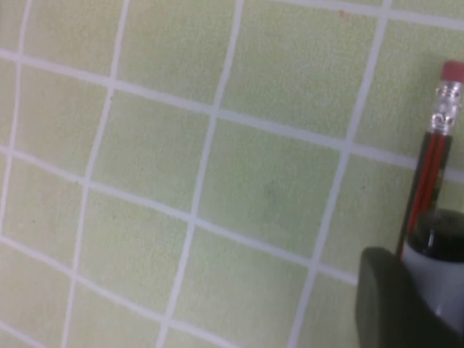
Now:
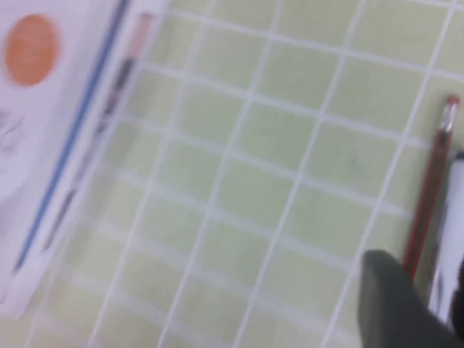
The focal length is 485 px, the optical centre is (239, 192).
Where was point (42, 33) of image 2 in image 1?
out of view
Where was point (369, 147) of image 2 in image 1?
[293, 163]
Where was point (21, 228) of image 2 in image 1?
out of view
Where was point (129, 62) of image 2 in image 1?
out of view
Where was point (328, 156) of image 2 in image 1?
[232, 180]
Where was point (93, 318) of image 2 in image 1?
out of view
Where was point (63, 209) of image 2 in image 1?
out of view
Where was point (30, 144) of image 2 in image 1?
out of view
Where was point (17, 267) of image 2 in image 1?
out of view
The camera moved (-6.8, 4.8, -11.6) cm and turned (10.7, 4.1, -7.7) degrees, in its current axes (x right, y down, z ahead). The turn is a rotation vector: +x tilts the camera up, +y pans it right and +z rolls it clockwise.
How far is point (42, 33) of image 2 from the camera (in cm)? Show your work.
In image 1: out of view, so can't triangulate
Depth ~ 32.6 cm
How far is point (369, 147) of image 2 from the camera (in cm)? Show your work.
In image 1: (293, 163)
Lens distortion: small
Without the rotation = (293, 163) rotated by (-10.7, -4.1, 7.7) degrees = (256, 259)
Parallax in x = 256 - 369 = -113 px
Pixels from centre = 256 - 239 = 17 px
Depth = (focal length * move right - pixels from centre * move ahead) / parallax = (485 * (-6.8) - 17 * (-11.6)) / (-113) = (-3298 - (-197.2)) / (-113) = -3100.8 / (-113) = 27.4 cm
